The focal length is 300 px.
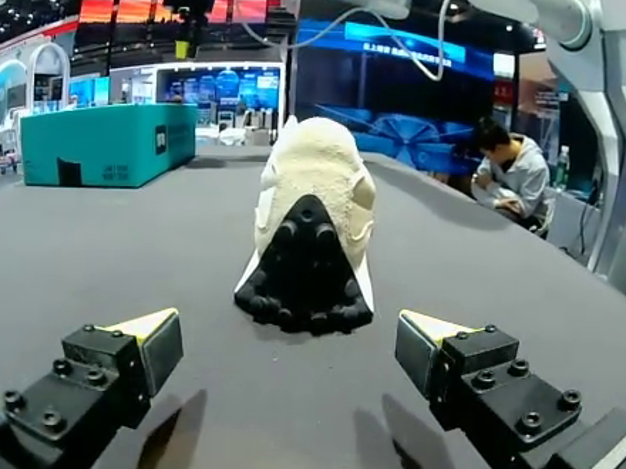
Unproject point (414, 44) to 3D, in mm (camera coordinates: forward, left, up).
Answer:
(2107, -896, 1608)

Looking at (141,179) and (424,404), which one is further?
(141,179)

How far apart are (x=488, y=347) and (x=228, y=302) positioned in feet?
0.551

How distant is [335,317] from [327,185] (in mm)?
78

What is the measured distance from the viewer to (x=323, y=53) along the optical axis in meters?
2.068

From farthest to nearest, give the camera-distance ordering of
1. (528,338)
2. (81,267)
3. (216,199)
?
(216,199) > (81,267) > (528,338)

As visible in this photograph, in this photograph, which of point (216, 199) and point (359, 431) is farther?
point (216, 199)

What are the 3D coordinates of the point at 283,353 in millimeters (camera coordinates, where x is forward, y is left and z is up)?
(159, 16, -67)

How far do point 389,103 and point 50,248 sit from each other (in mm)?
2509

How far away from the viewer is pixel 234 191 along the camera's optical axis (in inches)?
17.90

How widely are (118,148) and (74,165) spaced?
0.106 m

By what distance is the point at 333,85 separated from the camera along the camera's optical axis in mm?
2197

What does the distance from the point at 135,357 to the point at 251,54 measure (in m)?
5.315

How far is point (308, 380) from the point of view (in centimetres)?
14.2

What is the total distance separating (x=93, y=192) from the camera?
1.306 feet

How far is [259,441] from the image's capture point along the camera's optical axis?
0.345ft

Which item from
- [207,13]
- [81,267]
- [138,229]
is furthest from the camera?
[207,13]

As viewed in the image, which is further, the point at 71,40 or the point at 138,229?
the point at 71,40

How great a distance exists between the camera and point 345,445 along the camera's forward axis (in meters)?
0.106

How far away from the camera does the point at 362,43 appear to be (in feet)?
6.720

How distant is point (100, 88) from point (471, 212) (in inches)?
230.14

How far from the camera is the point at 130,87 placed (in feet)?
13.348

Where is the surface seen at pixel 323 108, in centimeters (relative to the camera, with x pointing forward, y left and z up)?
(227.6, -9.0, 100.9)
